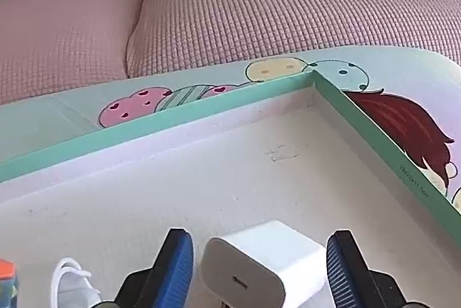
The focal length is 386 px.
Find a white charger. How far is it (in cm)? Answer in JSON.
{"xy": [263, 275], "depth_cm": 14.2}
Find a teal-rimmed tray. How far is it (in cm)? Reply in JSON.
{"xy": [136, 127], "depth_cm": 24.4}
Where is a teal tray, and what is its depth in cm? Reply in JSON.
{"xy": [406, 159], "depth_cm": 20.4}
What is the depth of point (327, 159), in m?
0.247
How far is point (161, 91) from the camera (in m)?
0.320
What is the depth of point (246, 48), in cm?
41.5
